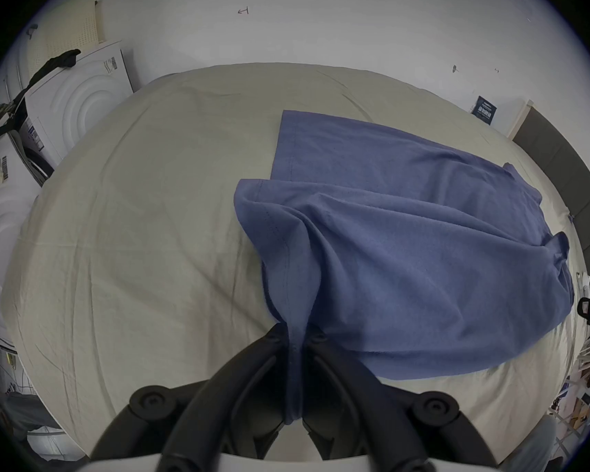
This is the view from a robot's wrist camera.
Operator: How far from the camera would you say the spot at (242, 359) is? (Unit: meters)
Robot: 0.070m
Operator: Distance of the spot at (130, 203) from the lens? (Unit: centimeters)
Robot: 15.8cm
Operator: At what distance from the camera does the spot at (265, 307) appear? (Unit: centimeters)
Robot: 11.7cm
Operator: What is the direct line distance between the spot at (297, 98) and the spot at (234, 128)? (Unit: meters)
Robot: 0.145m
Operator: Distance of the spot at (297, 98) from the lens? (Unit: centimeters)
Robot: 28.8cm
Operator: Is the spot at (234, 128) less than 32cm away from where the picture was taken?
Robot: yes
